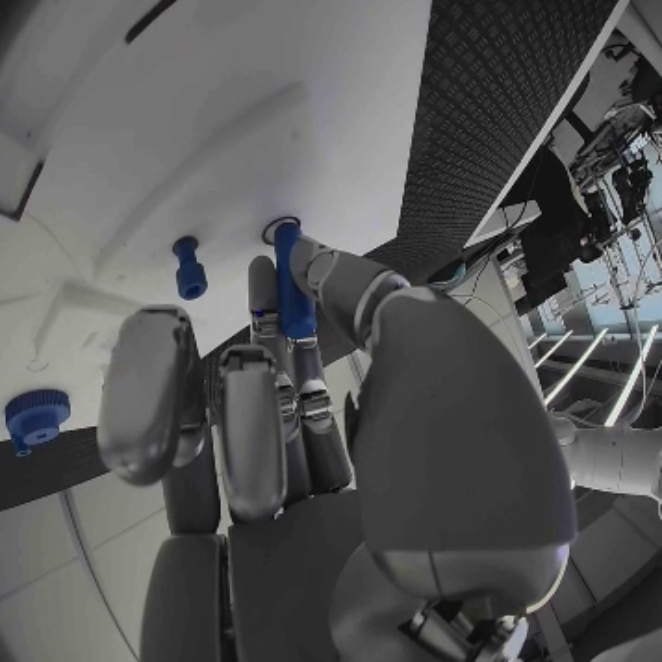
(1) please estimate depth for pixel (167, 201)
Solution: Somewhere near 3.2 inches.
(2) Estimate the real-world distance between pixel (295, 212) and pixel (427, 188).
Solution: Just about 4.7 inches.
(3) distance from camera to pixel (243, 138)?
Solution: Approximately 3.1 inches.
